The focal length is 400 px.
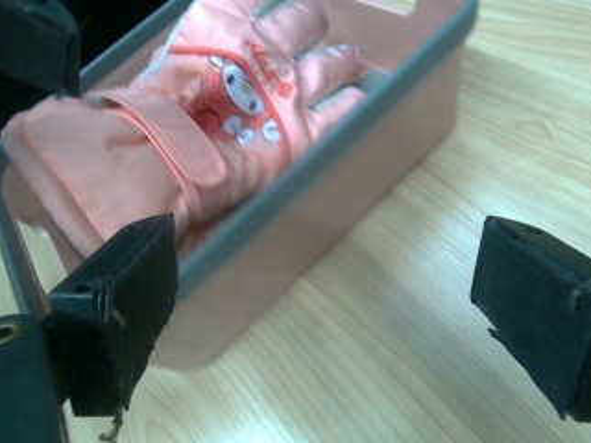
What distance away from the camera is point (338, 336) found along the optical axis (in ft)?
0.707

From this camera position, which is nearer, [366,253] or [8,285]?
[366,253]

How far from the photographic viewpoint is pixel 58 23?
94 mm

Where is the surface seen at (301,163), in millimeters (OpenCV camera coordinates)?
(3, -24, 168)

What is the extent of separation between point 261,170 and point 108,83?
15.1cm

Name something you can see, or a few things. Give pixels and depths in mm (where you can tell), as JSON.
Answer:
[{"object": "pink bin", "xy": [329, 185], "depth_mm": 196}, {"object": "pink glove", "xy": [198, 119]}]

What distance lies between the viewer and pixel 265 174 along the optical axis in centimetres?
21.3

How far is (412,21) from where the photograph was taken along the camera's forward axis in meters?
0.247

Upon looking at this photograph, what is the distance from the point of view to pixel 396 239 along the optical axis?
233 mm

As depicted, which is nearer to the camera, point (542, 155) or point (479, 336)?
point (479, 336)

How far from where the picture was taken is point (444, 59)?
7.73 inches

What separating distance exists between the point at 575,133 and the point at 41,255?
380mm

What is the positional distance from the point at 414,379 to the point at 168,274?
6.06 inches

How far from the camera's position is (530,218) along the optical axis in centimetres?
21.5

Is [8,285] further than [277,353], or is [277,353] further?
[8,285]

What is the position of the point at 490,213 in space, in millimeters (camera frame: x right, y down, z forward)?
(108, -5, 224)

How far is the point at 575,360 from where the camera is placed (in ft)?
0.222

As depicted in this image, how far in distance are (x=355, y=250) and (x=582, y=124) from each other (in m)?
0.149
